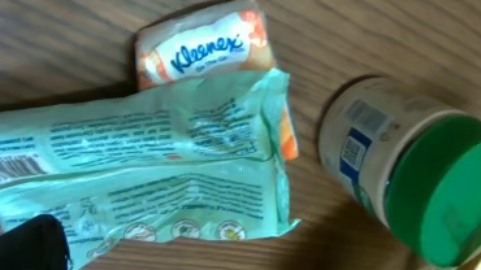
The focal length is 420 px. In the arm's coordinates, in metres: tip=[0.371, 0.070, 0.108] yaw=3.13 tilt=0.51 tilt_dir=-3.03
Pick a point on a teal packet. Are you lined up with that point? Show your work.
Teal packet: at (152, 165)
Where the gripper would land: (196, 124)
Error right in the picture ≈ -0.015 m
Error up in the picture ≈ -0.016 m
Picture right, in the arm's axes = (cos(yaw), sin(yaw)) = (cos(3.13), sin(3.13)) = (-1.000, 0.012)
Picture up, in the arm's axes = (-sin(yaw), cos(yaw)) = (-0.012, -1.000)
Move = error right × picture right + error up × picture up = -0.015 × (-1.000, 0.012) + (-0.016) × (-0.012, -1.000) = (0.015, 0.016) m
New position = tip + move = (0.371, 0.070) + (0.015, 0.016) = (0.386, 0.086) m
Length of the move = √(0.015² + 0.016²) = 0.022 m
Lined up (within 0.02 m)? 0.022 ≥ 0.02, so no
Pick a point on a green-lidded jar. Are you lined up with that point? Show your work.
Green-lidded jar: at (429, 166)
Where the gripper would land: (196, 124)
Error right in the picture ≈ 0.086 m
Error up in the picture ≈ -0.025 m
Picture right, in the arm's axes = (cos(yaw), sin(yaw)) = (cos(3.13), sin(3.13)) = (-1.000, 0.012)
Picture up, in the arm's axes = (-sin(yaw), cos(yaw)) = (-0.012, -1.000)
Move = error right × picture right + error up × picture up = 0.086 × (-1.000, 0.012) + (-0.025) × (-0.012, -1.000) = (-0.086, 0.026) m
New position = tip + move = (0.371, 0.070) + (-0.086, 0.026) = (0.285, 0.096) m
Length of the move = √((-0.086)² + 0.026²) = 0.090 m
Lined up (within 0.02 m)? 0.090 ≥ 0.02, so no
